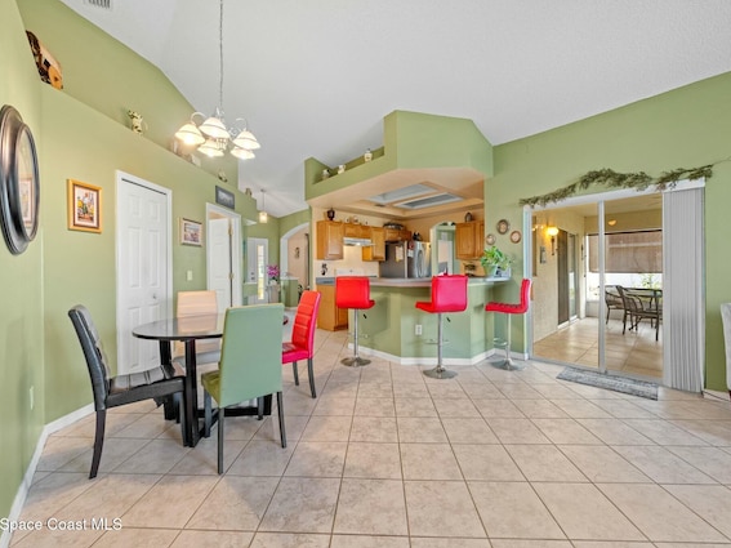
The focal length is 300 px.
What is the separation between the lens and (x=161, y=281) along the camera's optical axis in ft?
11.0

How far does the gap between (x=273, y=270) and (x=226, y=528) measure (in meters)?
7.68

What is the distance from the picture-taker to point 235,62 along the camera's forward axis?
3.44 m

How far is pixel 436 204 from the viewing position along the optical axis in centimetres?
642

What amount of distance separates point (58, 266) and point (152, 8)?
8.77ft

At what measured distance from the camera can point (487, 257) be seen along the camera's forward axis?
402 cm

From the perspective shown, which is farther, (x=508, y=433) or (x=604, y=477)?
(x=508, y=433)

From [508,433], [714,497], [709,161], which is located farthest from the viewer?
[709,161]

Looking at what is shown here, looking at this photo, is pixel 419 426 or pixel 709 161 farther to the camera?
pixel 709 161

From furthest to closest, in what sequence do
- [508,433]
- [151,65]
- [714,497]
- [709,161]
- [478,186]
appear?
[478,186], [151,65], [709,161], [508,433], [714,497]

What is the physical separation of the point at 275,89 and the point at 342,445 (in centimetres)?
406

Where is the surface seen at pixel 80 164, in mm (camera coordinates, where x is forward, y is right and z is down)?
(2433, -2398, -921)

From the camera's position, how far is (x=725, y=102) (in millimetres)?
2682

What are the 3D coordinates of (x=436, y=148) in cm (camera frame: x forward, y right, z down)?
(372, 89, -157)

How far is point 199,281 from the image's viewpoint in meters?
4.08

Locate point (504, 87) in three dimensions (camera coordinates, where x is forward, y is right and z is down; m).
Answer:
(3.13, 1.46, -1.96)

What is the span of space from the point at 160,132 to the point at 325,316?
3931 mm

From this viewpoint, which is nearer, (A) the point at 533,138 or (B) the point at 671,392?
(B) the point at 671,392

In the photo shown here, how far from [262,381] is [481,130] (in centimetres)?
397

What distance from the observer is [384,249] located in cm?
692

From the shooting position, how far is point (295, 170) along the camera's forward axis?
5.84 meters

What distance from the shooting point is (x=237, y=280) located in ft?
17.1

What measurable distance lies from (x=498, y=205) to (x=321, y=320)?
3.83 meters
